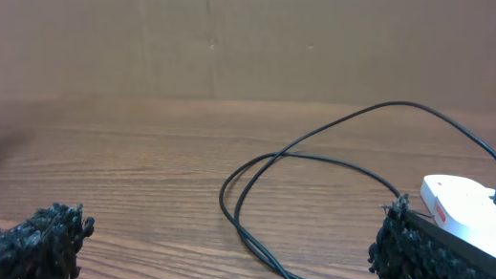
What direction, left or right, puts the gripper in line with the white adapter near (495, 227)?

Going by the photo, right.

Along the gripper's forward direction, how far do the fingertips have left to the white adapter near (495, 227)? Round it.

About 5 in.

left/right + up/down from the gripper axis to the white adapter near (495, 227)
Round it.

Move the gripper 8 in to the right and 5 in down.

